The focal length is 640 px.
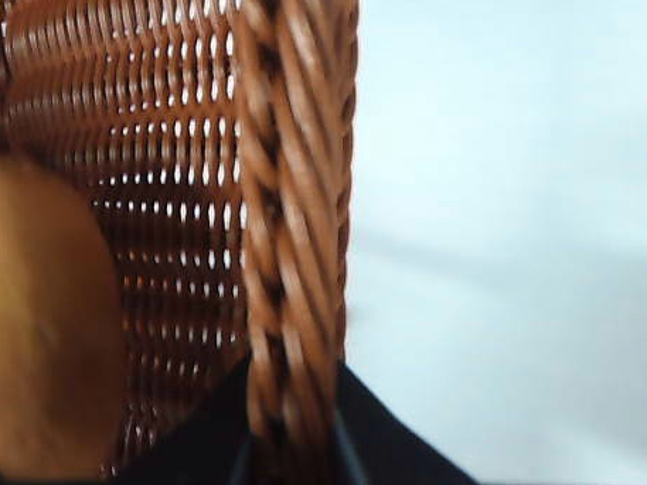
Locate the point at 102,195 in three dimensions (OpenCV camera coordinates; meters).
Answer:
(-0.071, -0.015, 0.202)

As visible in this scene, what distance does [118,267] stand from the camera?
0.199 meters

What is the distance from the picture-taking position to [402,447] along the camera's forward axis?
90 mm

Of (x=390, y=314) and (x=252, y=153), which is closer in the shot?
(x=252, y=153)

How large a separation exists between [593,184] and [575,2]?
0.083 meters

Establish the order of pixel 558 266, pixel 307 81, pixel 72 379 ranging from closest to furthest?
pixel 307 81 → pixel 72 379 → pixel 558 266

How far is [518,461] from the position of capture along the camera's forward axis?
0.248m

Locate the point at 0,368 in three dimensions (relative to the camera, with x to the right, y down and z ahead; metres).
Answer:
(-0.070, 0.027, 0.136)

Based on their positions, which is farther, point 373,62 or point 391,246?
point 373,62

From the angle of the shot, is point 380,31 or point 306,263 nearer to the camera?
point 306,263

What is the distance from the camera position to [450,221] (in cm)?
28.4

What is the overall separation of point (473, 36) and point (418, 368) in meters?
0.154

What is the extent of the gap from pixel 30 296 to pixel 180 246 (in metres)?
0.052

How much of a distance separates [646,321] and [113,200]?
190 mm

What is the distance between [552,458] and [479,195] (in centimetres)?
10.9

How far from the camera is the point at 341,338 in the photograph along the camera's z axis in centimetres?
11.4

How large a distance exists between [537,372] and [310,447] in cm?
17.4

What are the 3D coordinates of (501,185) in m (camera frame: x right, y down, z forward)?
(0.076, -0.024, 0.276)

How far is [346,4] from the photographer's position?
0.305 ft

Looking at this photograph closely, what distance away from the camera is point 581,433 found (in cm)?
23.8

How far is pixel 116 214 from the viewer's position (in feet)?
0.653

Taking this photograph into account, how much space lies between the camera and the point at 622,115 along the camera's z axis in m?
0.258

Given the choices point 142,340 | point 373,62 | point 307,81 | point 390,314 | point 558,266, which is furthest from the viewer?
point 373,62
